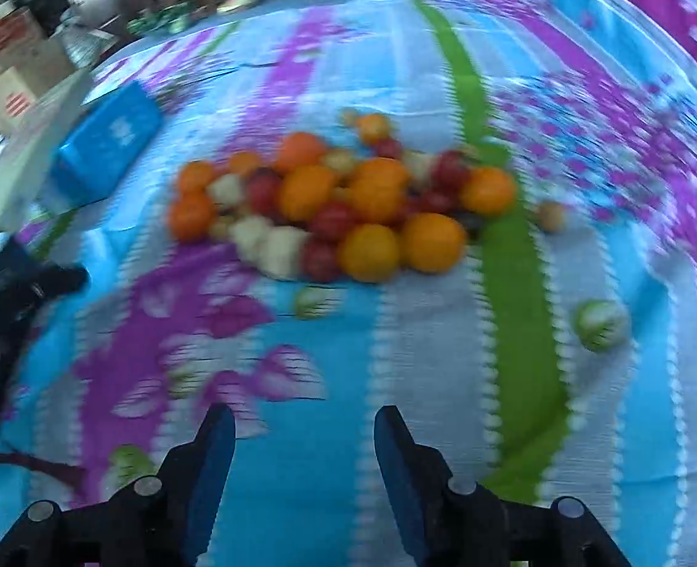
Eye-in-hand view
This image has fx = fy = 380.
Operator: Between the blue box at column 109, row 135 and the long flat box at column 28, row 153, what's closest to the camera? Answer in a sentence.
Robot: Between the long flat box at column 28, row 153 and the blue box at column 109, row 135, the nearer to the camera turns out to be the long flat box.
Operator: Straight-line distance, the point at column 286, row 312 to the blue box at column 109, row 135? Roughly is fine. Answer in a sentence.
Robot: The actual distance between the point at column 286, row 312 and the blue box at column 109, row 135 is close to 33 cm.
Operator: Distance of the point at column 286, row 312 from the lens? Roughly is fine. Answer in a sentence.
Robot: The distance between the lens and the point at column 286, row 312 is 23 cm.
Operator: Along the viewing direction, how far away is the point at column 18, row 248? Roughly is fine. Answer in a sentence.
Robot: The point at column 18, row 248 sits 24 cm from the camera.
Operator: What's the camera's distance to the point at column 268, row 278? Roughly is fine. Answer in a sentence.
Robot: Measured from the camera, the point at column 268, row 278 is 25 cm away.
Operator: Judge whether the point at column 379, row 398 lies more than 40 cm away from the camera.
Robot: no
